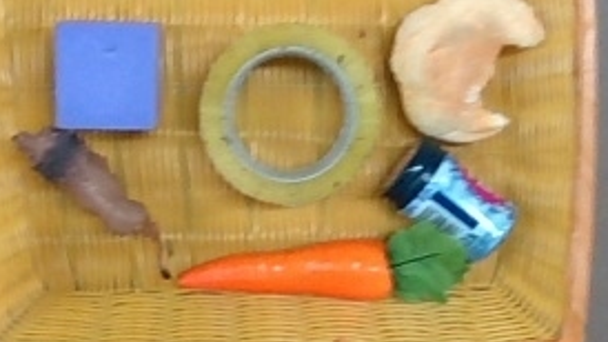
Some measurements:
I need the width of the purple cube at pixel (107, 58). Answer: 62 millimeters
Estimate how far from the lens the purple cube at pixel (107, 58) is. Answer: 506 millimeters
